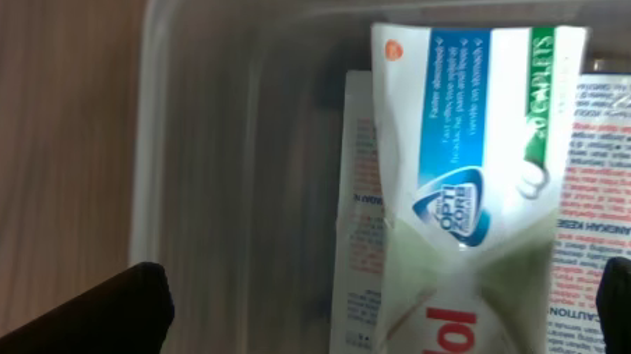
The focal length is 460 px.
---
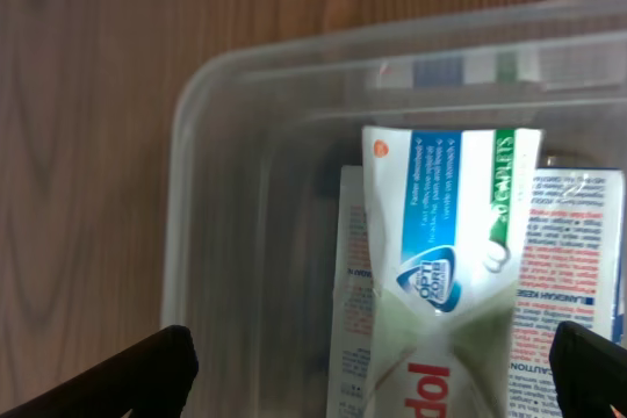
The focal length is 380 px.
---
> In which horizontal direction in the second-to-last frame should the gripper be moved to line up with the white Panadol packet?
right
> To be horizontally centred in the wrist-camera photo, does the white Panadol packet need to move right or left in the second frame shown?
left
